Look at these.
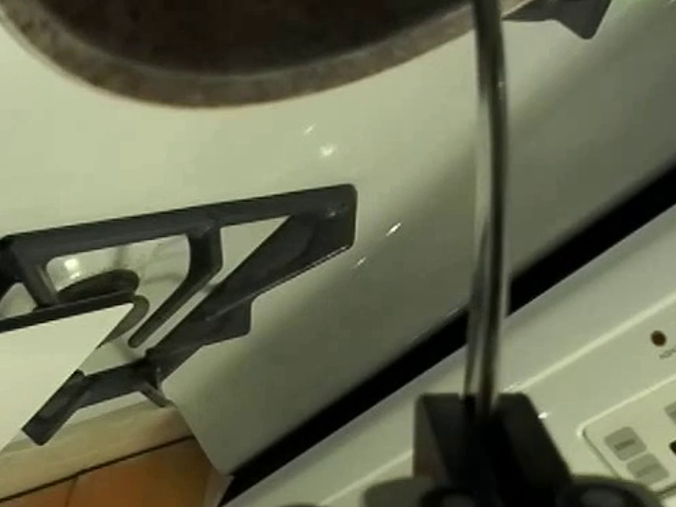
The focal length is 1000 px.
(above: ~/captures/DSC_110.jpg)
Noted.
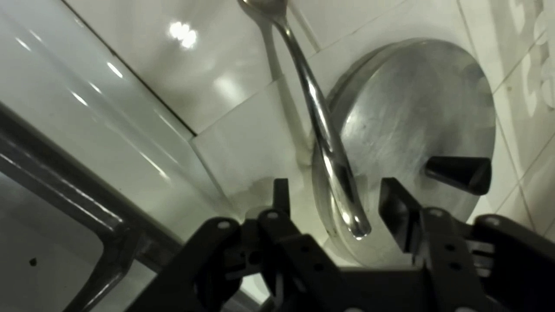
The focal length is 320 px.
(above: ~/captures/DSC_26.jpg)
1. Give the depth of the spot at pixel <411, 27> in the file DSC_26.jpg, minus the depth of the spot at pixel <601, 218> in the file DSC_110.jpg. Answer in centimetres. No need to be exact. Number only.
-33
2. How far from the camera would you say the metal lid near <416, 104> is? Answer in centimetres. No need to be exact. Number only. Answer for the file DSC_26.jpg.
19
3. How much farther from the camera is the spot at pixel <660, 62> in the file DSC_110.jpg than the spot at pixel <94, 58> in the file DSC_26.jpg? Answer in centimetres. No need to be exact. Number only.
37
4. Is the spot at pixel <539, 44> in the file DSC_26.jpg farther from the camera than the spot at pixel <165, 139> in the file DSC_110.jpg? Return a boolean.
false
